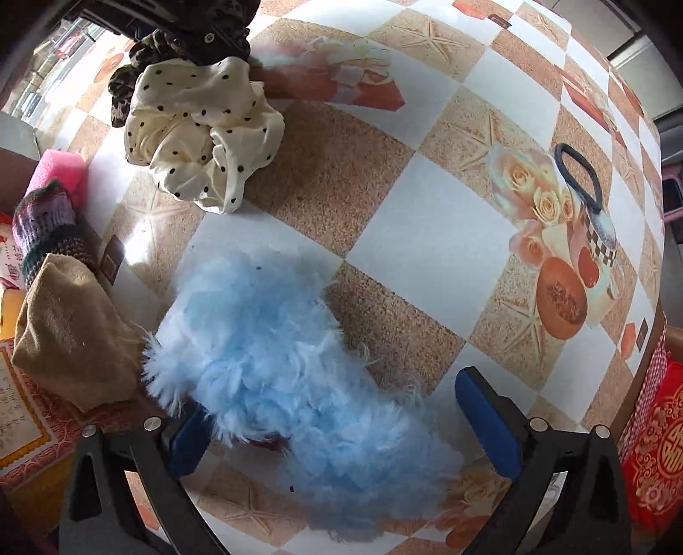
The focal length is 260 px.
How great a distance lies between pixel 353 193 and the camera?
121mm

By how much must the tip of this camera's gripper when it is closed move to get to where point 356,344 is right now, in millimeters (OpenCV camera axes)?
(5, -11, -6)

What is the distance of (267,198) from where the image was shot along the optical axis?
12.0cm

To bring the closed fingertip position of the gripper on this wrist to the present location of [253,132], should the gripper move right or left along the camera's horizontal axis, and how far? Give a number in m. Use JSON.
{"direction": "left", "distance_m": 0.041}

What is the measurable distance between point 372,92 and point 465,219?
0.294 ft

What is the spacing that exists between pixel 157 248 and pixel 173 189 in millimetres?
50

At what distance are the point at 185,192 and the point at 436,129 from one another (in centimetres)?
13.2

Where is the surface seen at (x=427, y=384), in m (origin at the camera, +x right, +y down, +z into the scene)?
(0.043, 0.047, 0.125)

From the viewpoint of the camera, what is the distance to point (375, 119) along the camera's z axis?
0.392 ft

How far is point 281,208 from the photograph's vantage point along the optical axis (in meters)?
0.121

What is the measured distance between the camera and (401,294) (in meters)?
0.123

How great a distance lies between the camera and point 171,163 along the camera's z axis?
3.45 inches

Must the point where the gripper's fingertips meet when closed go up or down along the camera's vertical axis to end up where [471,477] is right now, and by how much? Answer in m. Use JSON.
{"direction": "down", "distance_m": 0.086}

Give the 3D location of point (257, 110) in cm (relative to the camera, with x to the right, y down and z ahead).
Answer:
(-4.1, -8.6, 9.8)

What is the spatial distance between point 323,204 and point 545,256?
0.434 feet

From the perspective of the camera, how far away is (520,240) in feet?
0.404

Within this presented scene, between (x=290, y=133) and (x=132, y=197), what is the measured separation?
0.109 m

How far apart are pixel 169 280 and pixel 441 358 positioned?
150mm

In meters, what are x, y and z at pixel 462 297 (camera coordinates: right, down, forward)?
(0.060, 0.003, 0.124)

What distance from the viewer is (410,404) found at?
125mm

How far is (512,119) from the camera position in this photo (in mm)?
120

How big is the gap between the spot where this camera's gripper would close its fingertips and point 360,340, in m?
0.016
